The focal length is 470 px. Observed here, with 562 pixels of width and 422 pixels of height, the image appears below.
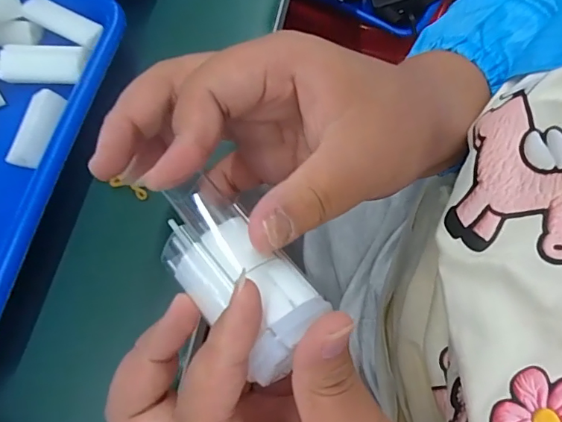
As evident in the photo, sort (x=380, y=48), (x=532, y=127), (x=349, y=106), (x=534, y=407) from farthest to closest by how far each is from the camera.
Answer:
(x=380, y=48) → (x=349, y=106) → (x=532, y=127) → (x=534, y=407)

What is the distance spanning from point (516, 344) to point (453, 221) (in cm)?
5.7

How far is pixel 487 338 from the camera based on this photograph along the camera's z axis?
0.586ft

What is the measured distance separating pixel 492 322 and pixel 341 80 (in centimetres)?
11.6

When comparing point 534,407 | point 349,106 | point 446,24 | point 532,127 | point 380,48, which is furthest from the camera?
point 380,48

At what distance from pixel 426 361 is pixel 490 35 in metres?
0.188

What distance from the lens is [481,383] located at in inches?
6.71

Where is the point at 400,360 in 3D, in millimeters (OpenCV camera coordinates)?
(76, 95, 295)

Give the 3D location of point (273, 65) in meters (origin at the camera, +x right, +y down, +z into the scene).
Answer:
(-0.003, -0.059, 0.192)

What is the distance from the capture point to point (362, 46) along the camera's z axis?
2.400ft

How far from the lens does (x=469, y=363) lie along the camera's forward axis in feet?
0.582

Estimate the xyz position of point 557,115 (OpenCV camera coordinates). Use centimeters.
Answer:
(10.3, -3.6, 17.0)

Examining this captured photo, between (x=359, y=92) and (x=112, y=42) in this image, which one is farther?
(x=112, y=42)

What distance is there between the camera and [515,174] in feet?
0.593

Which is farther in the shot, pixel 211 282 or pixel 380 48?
pixel 380 48

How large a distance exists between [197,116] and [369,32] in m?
0.603

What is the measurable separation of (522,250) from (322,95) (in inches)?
4.06

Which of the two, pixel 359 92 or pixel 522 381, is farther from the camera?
pixel 359 92

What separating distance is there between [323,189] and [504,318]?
8.7 centimetres

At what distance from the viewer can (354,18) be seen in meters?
0.702

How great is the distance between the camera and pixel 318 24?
0.701 meters

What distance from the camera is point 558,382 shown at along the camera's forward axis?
15.4cm

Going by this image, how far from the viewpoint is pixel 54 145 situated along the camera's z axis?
0.259 meters
